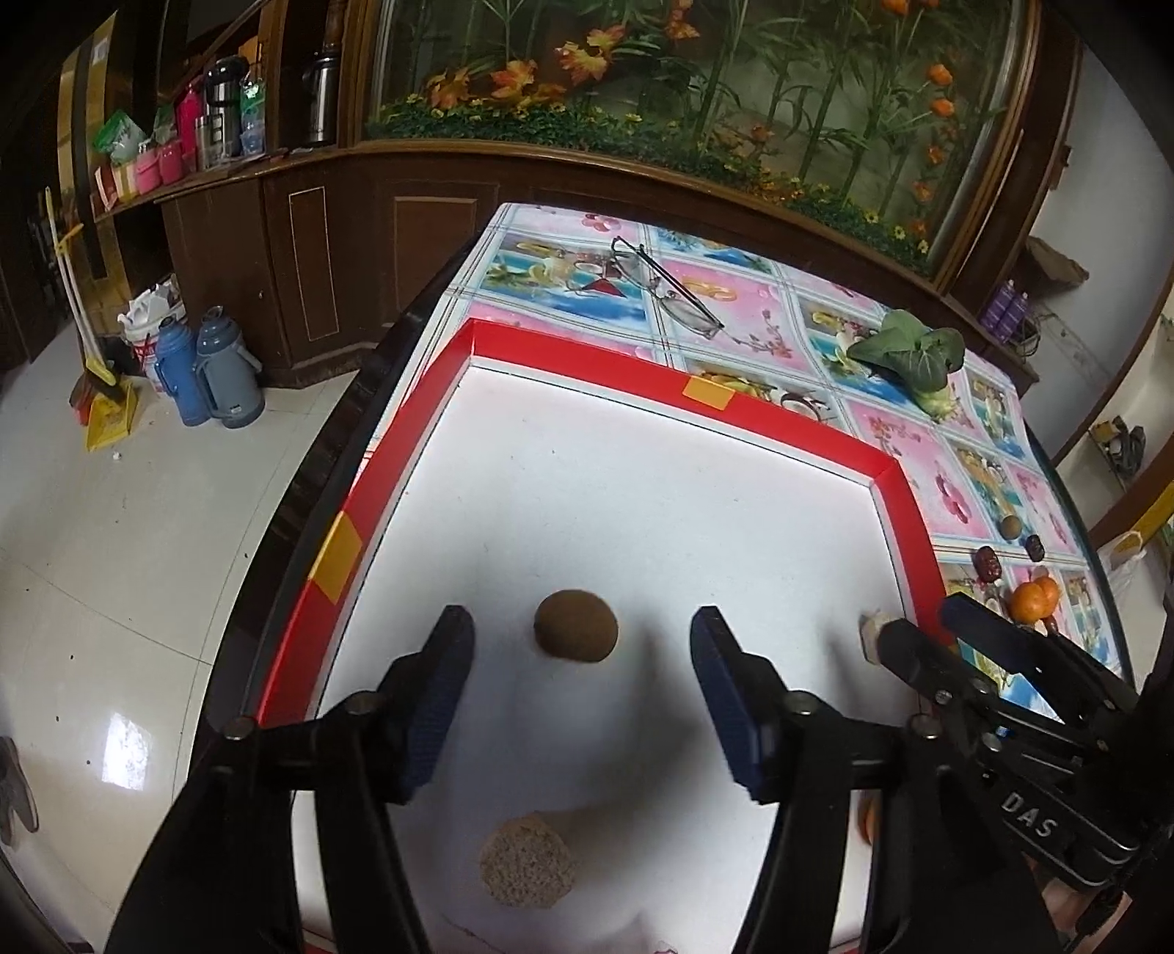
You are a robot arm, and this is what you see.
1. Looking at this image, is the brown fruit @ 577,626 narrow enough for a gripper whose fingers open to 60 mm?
Yes
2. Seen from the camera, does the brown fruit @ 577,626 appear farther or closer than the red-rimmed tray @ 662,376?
Closer
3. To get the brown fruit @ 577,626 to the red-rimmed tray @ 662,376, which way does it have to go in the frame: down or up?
Up
